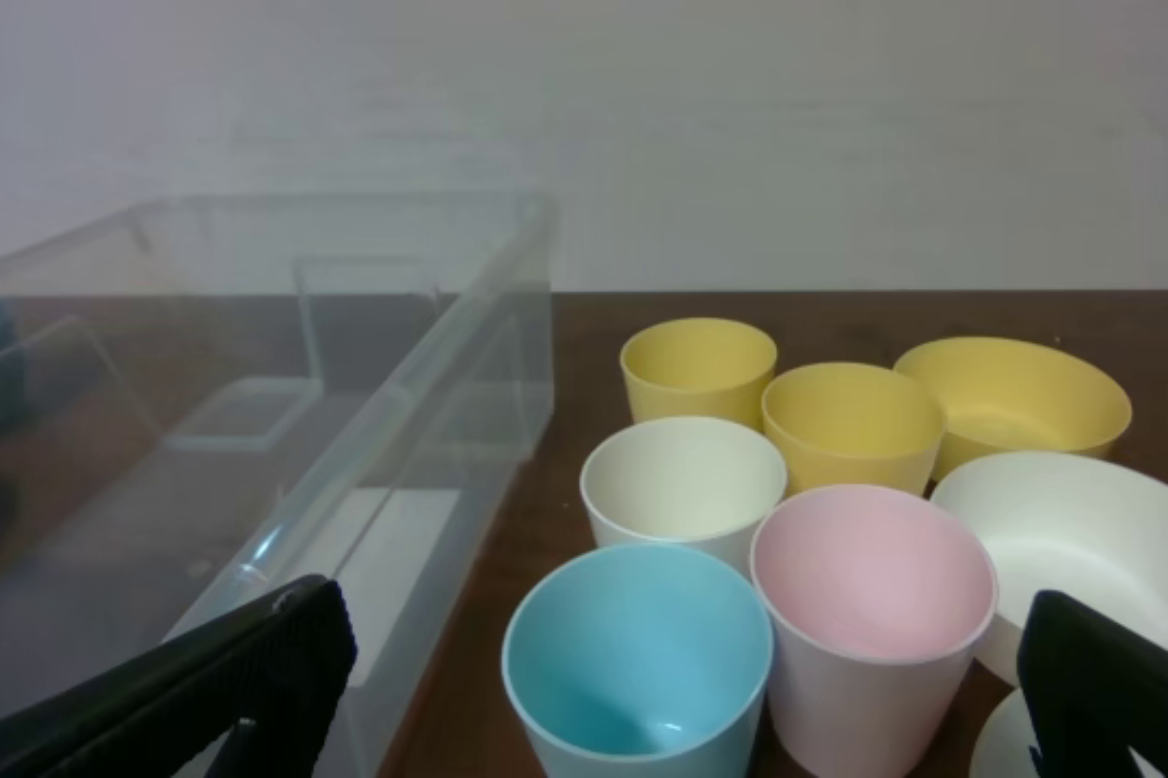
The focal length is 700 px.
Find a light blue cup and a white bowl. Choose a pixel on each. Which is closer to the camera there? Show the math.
Light blue cup: pixel (641, 627), depth ≈ 24.4 cm
White bowl: pixel (1093, 532), depth ≈ 32.2 cm
Depths: 24.4 < 32.2
Closer: light blue cup
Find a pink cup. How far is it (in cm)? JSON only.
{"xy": [877, 584], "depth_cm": 26.1}
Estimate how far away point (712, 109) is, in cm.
54.4
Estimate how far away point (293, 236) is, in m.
0.433
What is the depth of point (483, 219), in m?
0.419
